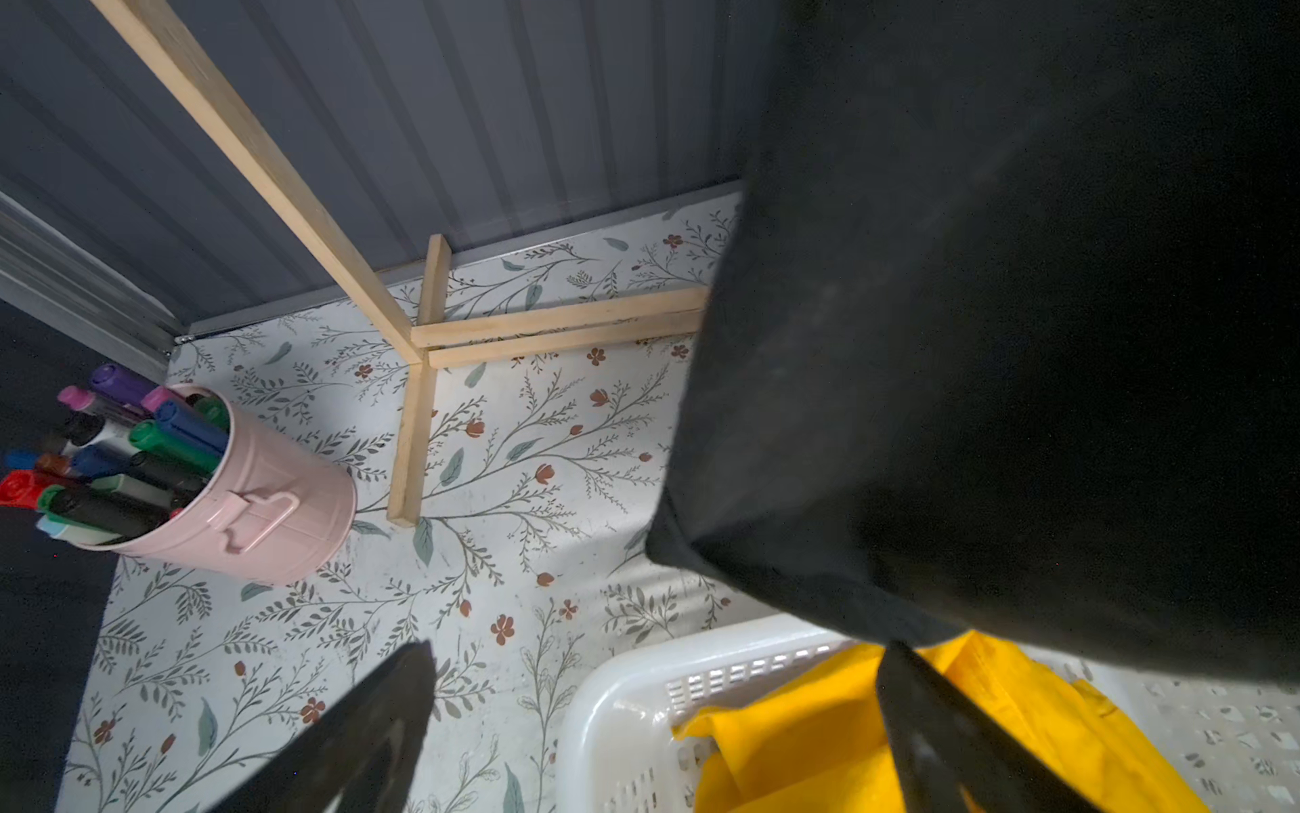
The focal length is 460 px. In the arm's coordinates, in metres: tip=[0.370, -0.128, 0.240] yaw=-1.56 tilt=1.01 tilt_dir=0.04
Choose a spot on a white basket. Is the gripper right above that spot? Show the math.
White basket: pixel (633, 690)
Where the gripper would land: (664, 680)
Offset right in the picture ≈ -0.014 m
Offset up in the picture ≈ -0.004 m
Picture right, in the arm's axes = (cos(yaw), sin(yaw)) = (cos(-1.56), sin(-1.56)) = (0.011, -1.000)
Picture up, in the arm's axes = (-sin(yaw), cos(yaw)) = (1.000, 0.011)
Move = offset right × picture right + offset up × picture up = -0.014 × (0.011, -1.000) + (-0.004) × (1.000, 0.011) = (-0.004, 0.014) m
New position = tip + move = (0.370, -0.128) + (-0.004, 0.014) = (0.366, -0.114) m
Length of the move = √((-0.004)² + 0.014²) = 0.015 m
Lined up (within 0.02 m)? 0.015 < 0.02, so yes
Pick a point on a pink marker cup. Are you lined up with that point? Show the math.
Pink marker cup: pixel (267, 508)
Where the gripper would land: (664, 680)
Offset right in the picture ≈ -0.238 m
Offset up in the picture ≈ 0.086 m
Picture right, in the arm's axes = (cos(yaw), sin(yaw)) = (cos(-1.56), sin(-1.56)) = (0.011, -1.000)
Picture up, in the arm's axes = (-sin(yaw), cos(yaw)) = (1.000, 0.011)
Move = offset right × picture right + offset up × picture up = -0.238 × (0.011, -1.000) + 0.086 × (1.000, 0.011) = (0.083, 0.239) m
New position = tip + move = (0.370, -0.128) + (0.083, 0.239) = (0.453, 0.111) m
Length of the move = √(0.083² + 0.239²) = 0.253 m
Lined up (within 0.02 m)? 0.253 ≥ 0.02, so no
